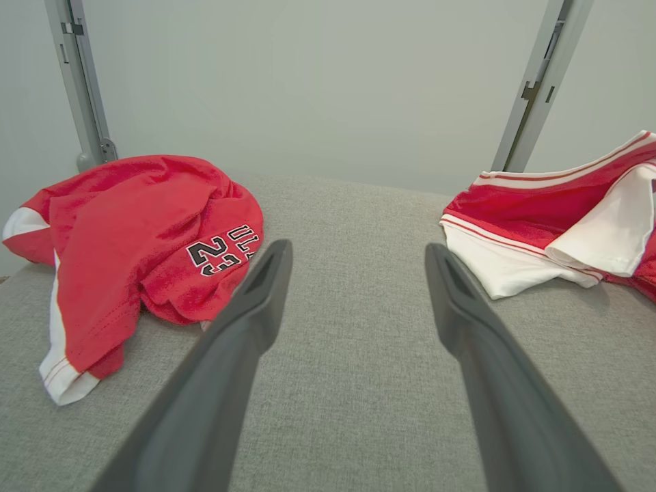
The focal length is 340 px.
[request] What's the depth of the spot at 478,166 in this frame, in cm?
[reply] 77.7 cm
[request] Of the two, the spot at 367,331 and the garment seen at 560,205, which is closest to the camera?
[reply] the spot at 367,331
[request] Work out how far the spot at 383,279 is from the camera's viewpoint. Use cm.
[reply] 28.6 cm
[request] Of the spot at 572,292 and the spot at 7,80, which one is farther from the camera?
[reply] the spot at 7,80
[request] what's the real distance the spot at 383,279 to the garment seen at 560,205
Use cm.
[reply] 20.9 cm
[request] Tell me if the spot at 138,229 is beyond 60 cm from the camera.
[reply] no
[request] Camera distance of the spot at 614,63, in cm?
[reply] 62.1 cm
